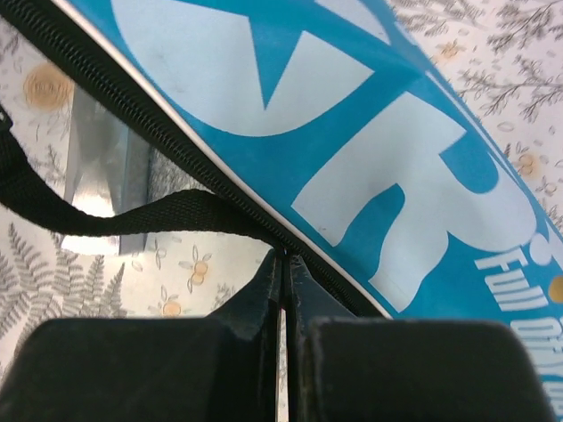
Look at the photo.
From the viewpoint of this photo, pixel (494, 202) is 13.3 cm away.
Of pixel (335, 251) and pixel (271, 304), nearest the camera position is pixel (271, 304).
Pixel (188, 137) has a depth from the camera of 11.5 cm.
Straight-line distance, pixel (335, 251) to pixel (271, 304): 5.2 cm.
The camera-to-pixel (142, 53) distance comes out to 10.6 cm.
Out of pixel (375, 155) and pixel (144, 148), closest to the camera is pixel (375, 155).
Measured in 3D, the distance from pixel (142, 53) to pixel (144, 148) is 14.9 cm.
